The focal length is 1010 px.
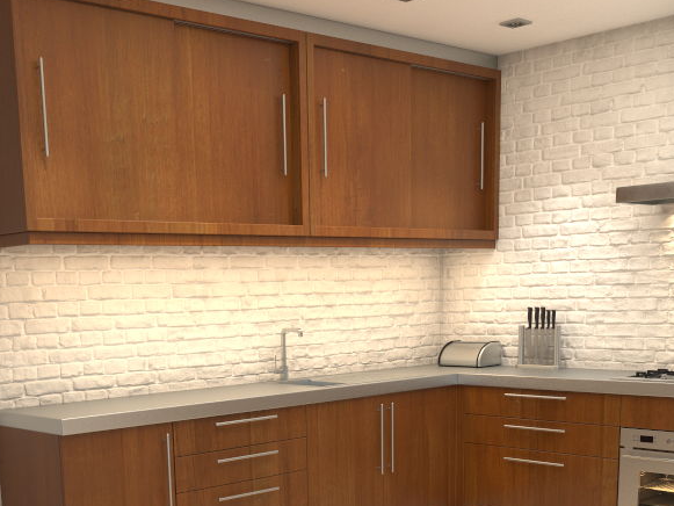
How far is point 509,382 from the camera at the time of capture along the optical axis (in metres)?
5.89

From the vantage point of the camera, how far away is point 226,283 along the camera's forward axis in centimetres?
571

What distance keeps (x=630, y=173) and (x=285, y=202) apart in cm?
202

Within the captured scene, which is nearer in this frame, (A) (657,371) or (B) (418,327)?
(A) (657,371)

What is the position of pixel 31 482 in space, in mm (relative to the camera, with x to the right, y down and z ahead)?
(-1380, 1008, 4411)

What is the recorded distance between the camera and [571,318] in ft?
20.8

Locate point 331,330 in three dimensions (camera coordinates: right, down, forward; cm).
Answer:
(-3, 47, 628)

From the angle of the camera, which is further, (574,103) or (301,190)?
(574,103)

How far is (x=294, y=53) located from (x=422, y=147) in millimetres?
1134

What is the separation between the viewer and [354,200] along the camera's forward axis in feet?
19.2

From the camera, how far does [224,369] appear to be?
18.6 feet

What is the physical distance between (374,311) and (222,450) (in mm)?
1965

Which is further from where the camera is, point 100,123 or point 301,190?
point 301,190

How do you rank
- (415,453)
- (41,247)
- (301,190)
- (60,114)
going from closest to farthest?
1. (60,114)
2. (41,247)
3. (301,190)
4. (415,453)

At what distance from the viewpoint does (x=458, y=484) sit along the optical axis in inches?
242

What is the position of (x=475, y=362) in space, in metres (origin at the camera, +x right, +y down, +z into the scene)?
(0.88, 0.69, 6.52)

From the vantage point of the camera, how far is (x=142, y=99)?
15.9ft

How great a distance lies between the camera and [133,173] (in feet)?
15.7

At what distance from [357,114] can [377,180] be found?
1.23 ft

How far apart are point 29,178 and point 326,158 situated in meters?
1.78

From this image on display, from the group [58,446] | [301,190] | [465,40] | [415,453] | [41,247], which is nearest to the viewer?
[58,446]

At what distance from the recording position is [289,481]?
517 cm

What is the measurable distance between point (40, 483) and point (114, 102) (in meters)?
1.74
